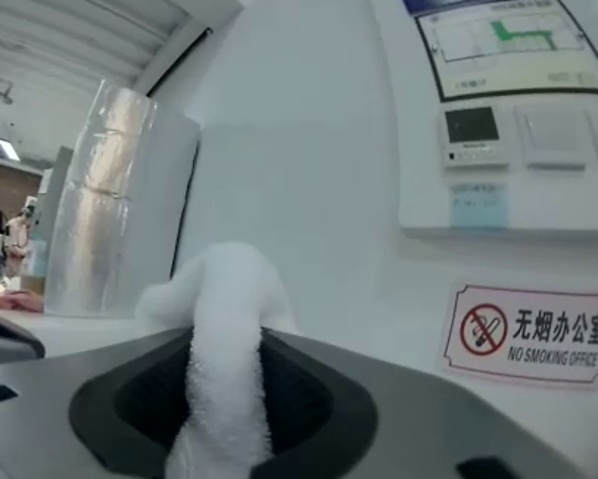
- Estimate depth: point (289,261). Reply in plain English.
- Seen from the camera, point (289,261) lies at a depth of 44.0 centimeters.
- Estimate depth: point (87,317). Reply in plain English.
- Seen from the camera, point (87,317) lies at a depth of 40.2 centimeters.
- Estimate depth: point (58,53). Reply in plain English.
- Seen from the camera, point (58,53) lies at a depth of 73.2 centimeters.
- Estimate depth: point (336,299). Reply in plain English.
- Seen from the camera, point (336,299) lies at a depth of 38.4 centimeters.
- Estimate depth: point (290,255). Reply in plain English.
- Seen from the camera, point (290,255) lies at a depth of 44.1 centimeters.
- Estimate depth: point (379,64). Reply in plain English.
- Seen from the camera, point (379,64) lies at a depth of 38.8 centimeters.
